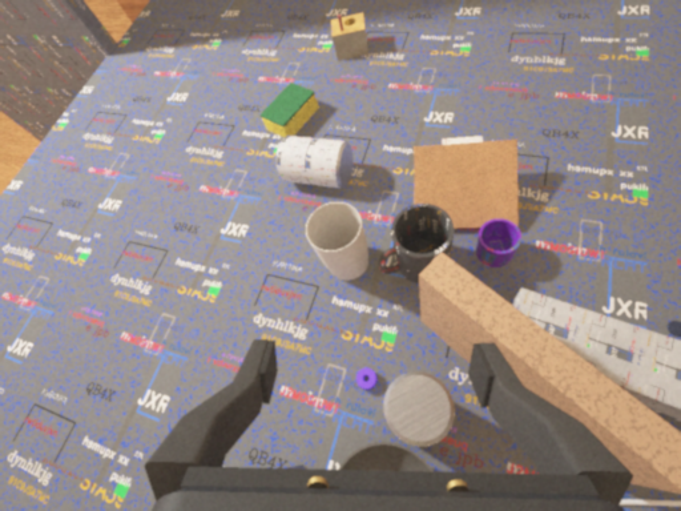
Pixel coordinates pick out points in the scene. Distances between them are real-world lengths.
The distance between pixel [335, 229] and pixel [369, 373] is 205 millimeters.
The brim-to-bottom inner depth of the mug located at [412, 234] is 89 millimeters.
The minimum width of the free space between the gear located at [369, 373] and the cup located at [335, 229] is 129 millimeters.
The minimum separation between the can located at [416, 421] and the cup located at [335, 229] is 164 millimeters.
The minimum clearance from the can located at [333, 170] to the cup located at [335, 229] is 85 millimeters.
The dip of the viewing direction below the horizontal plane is 61 degrees.
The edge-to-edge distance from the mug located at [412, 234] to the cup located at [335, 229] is 25 millimeters.
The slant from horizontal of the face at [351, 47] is 90 degrees.
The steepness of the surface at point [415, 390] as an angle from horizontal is 0 degrees.
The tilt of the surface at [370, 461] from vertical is 43 degrees.
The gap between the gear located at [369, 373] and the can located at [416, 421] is 31 millimeters.
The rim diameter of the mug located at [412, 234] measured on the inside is 68 millimeters.
